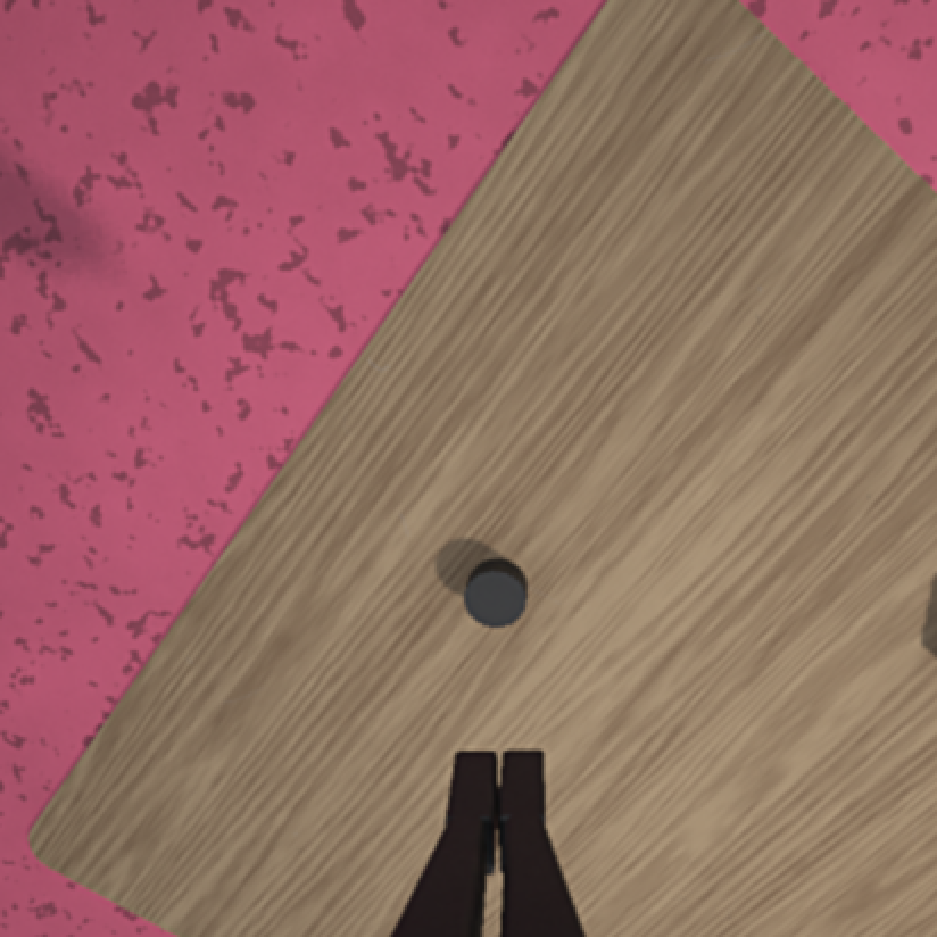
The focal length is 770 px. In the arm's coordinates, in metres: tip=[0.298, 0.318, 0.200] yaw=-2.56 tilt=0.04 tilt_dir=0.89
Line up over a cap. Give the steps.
Cap: at (496, 592)
Where the gripper would land: (525, 545)
Offset right in the picture ≈ -0.011 m
Offset up in the picture ≈ -0.014 m
Picture right, in the arm's axes = (cos(yaw), sin(yaw)) = (cos(-2.56), sin(-2.56)) = (-0.836, -0.549)
Picture up, in the arm's axes = (-sin(yaw), cos(yaw)) = (0.549, -0.836)
Move = offset right × picture right + offset up × picture up = -0.011 × (-0.836, -0.549) + (-0.014) × (0.549, -0.836) = (0.002, 0.018) m
New position = tip + move = (0.298, 0.318) + (0.002, 0.018) = (0.300, 0.336) m
Length of the move = √(0.002² + 0.018²) = 0.018 m
Already lined up (within 0.02 m)? 0.018 < 0.02, so yes
